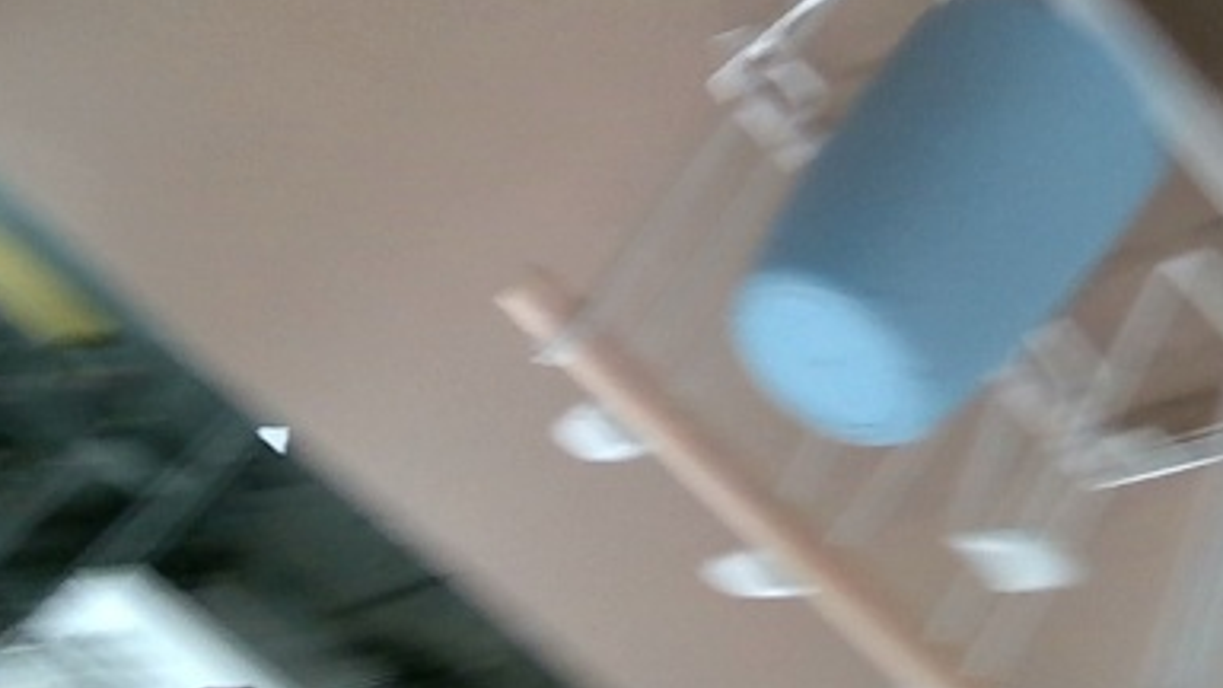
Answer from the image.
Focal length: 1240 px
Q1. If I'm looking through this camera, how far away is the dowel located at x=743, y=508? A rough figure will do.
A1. 12 inches

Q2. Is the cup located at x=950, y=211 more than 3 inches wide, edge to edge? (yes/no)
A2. no

